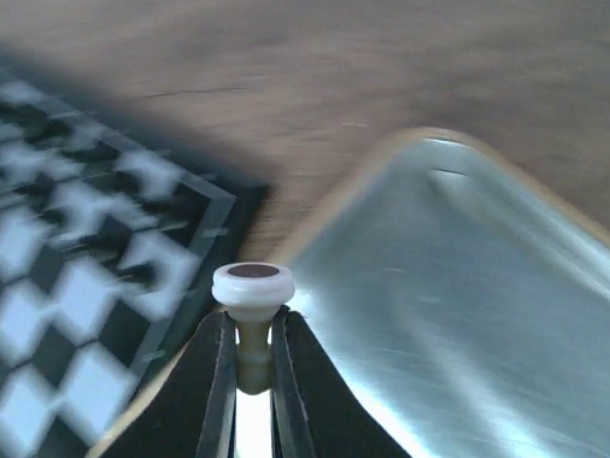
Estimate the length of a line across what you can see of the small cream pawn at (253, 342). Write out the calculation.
Physical span ≈ 2.4 cm
Edge pixels: (253, 263), (253, 393)
Span in pixels = 393 - 263 = 130 px
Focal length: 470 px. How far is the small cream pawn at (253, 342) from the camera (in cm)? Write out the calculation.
Depth = focal length · physical span / span in pixels = 470 · 2.4 / 130 = 8.7 cm
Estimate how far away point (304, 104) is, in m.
0.232
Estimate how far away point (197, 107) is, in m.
0.260
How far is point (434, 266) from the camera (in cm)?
18.8
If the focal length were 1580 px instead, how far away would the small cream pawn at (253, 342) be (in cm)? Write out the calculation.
Depth = focal length · physical span / span in pixels = 1580 · 2.4 / 130 = 29.2 cm
